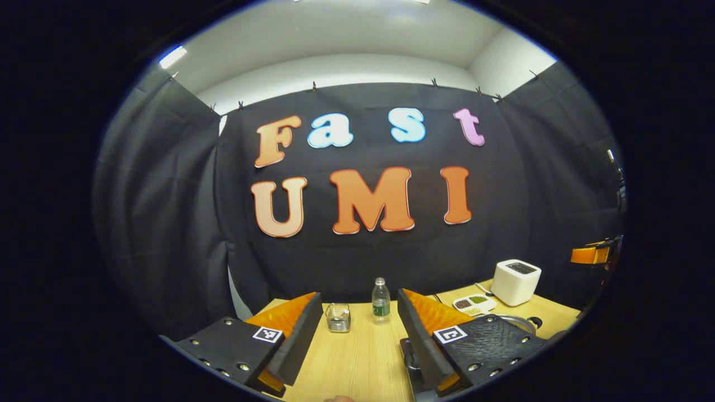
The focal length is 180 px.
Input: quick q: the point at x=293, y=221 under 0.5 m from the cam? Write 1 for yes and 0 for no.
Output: 0
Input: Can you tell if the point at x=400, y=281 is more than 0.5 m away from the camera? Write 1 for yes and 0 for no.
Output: 1
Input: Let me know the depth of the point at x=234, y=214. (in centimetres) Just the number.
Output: 80.6
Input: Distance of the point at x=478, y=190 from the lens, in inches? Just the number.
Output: 26.9
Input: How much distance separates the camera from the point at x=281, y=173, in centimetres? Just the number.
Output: 80.2
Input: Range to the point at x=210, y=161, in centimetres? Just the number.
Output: 74.3
